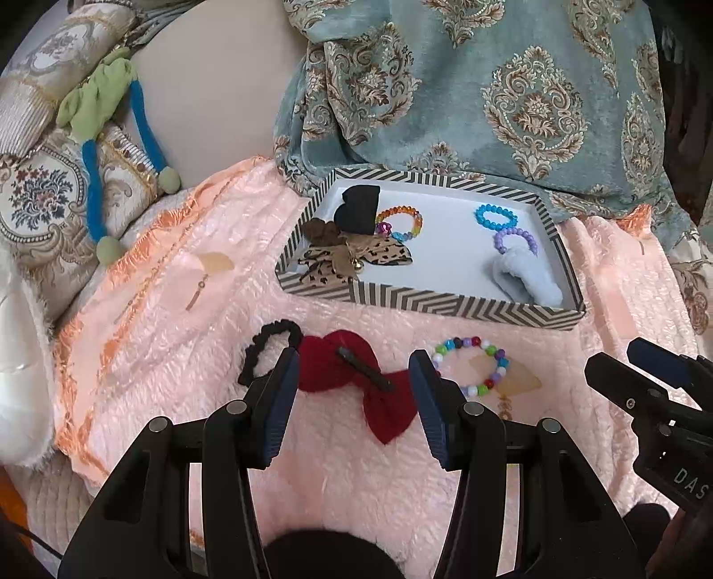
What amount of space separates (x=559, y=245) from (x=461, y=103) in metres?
0.278

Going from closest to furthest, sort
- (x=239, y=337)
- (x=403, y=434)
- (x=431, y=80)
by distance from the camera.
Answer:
(x=403, y=434) → (x=239, y=337) → (x=431, y=80)

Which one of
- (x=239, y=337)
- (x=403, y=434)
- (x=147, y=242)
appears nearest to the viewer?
(x=403, y=434)

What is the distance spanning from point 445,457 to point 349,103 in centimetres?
47.0

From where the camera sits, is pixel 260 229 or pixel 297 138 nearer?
pixel 260 229

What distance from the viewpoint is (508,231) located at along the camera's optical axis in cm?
32.9

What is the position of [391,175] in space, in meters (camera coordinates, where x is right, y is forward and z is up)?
(0.058, 0.386, 0.176)

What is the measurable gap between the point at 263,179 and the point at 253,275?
0.856 ft

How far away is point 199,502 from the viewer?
149 mm

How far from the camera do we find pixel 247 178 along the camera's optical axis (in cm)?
46.1

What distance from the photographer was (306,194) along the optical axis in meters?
0.424

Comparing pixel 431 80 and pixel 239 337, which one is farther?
pixel 431 80

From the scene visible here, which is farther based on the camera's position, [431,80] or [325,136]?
[325,136]

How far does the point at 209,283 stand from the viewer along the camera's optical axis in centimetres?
31.7

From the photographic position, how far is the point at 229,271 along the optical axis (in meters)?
0.329

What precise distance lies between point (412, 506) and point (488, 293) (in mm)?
221

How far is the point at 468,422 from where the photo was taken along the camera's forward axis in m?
0.068

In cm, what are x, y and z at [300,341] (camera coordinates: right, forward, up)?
(-4.7, 24.0, -4.4)

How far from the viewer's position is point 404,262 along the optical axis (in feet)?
1.006

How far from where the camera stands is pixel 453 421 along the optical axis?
7.0cm

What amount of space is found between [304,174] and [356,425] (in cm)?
39.7

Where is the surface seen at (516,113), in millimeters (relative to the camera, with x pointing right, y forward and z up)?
(277, 332, 302)

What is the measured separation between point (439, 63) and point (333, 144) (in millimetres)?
236
